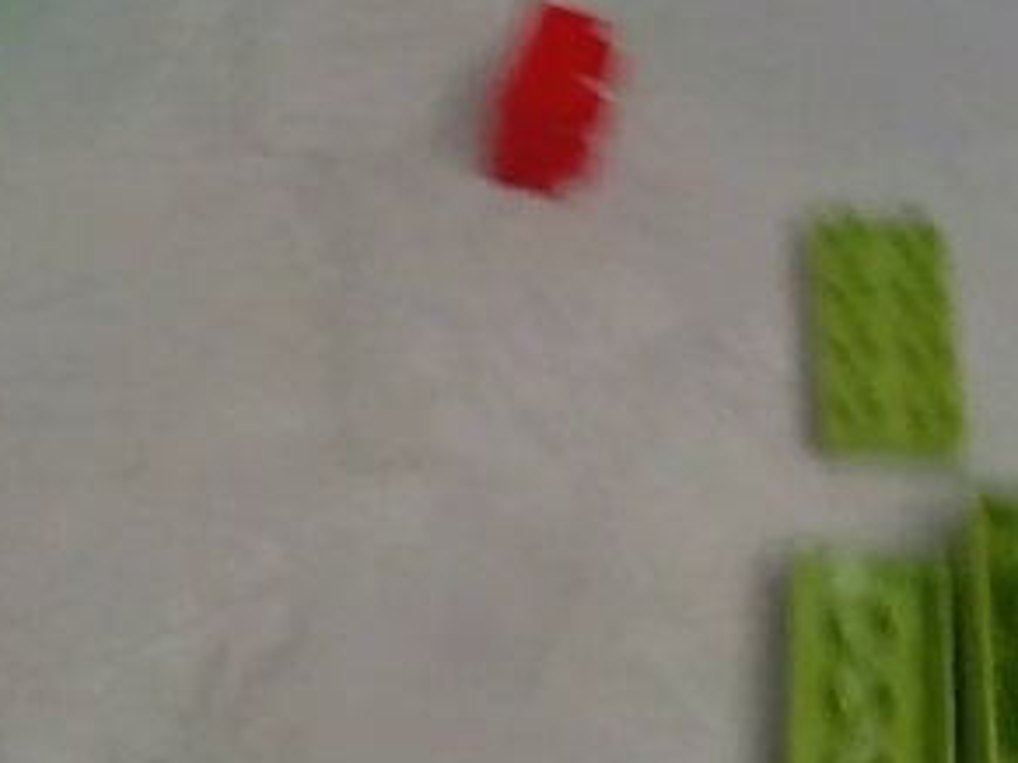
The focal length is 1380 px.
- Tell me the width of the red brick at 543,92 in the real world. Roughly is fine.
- 3 centimetres.
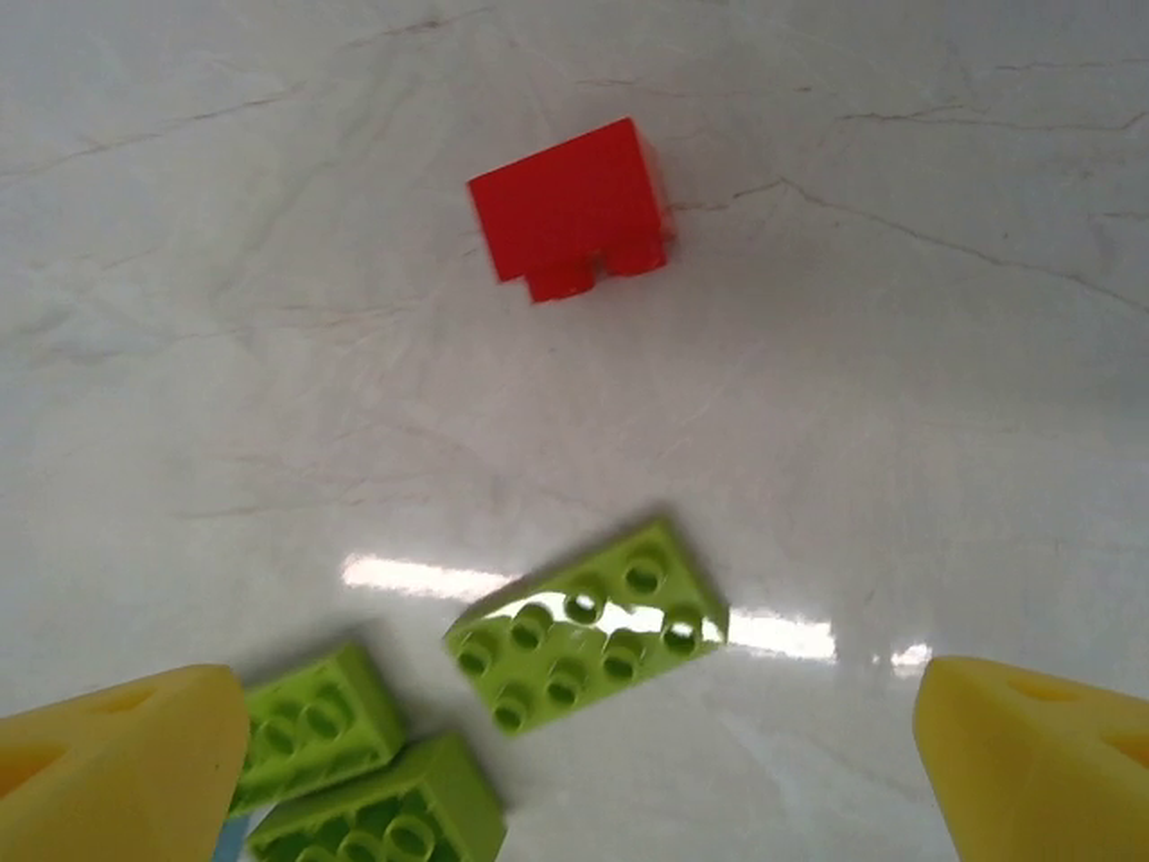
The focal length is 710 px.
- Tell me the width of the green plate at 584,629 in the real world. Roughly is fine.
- 3 centimetres.
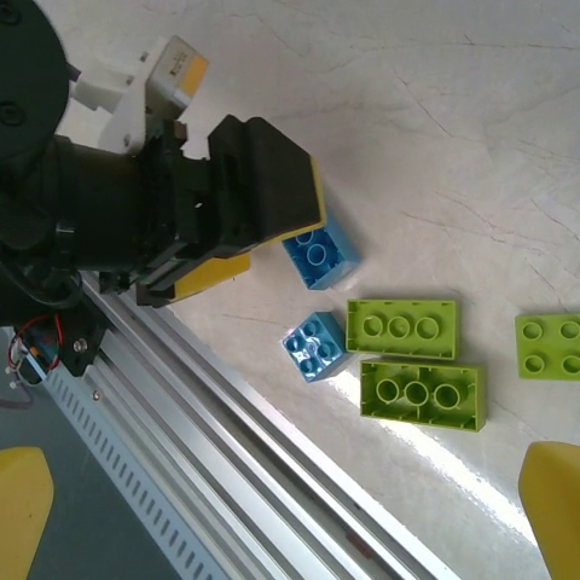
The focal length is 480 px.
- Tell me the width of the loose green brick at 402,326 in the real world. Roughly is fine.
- 3 centimetres.
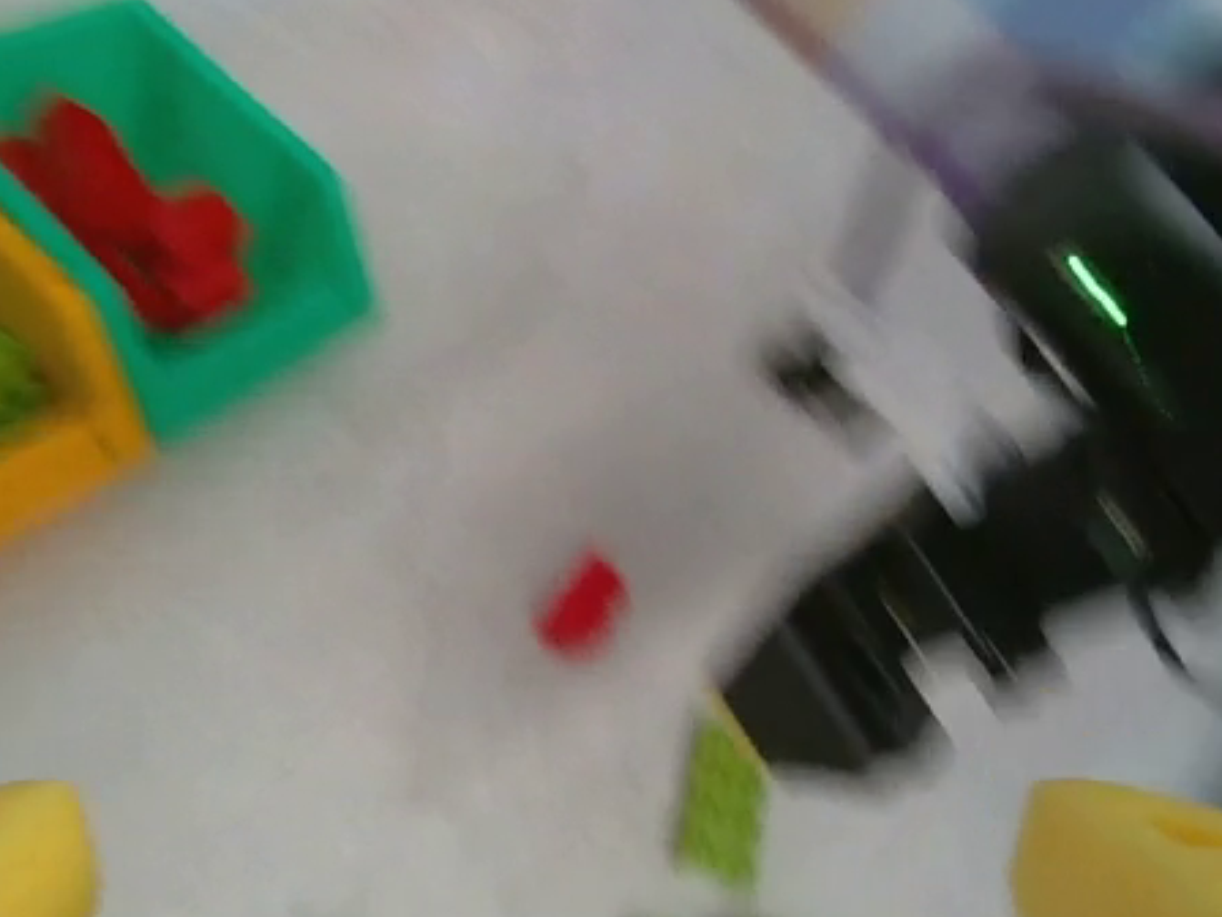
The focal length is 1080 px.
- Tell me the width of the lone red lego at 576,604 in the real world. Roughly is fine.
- 3 centimetres.
